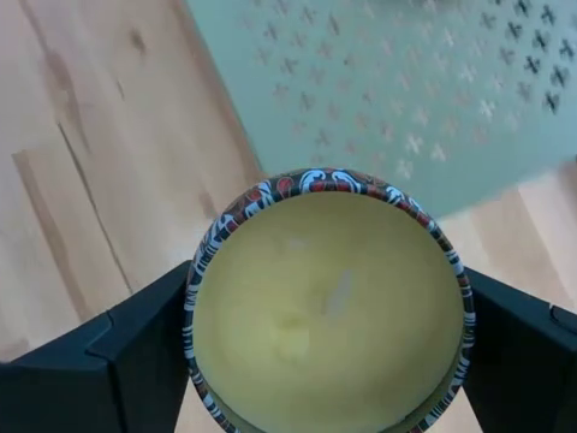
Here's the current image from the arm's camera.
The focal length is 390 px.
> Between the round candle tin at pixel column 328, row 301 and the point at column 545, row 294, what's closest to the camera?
The round candle tin at pixel column 328, row 301.
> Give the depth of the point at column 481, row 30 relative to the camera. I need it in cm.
About 15.5cm.
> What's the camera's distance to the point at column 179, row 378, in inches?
About 3.4in.
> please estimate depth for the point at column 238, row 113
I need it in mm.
About 154mm.
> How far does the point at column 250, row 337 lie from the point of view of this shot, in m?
About 0.088m.
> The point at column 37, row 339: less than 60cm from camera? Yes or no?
Yes.
